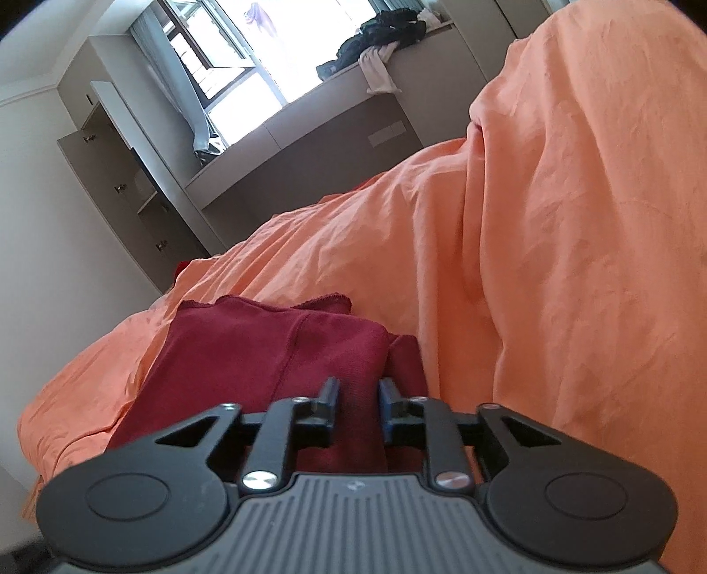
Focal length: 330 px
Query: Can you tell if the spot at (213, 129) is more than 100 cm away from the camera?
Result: Yes.
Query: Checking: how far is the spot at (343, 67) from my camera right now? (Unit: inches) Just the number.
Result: 56.0
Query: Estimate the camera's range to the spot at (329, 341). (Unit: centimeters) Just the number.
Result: 18.4
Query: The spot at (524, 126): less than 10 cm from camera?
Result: No.
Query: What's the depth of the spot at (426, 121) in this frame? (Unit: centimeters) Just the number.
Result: 149.2
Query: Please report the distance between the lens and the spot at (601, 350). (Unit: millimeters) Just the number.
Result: 136
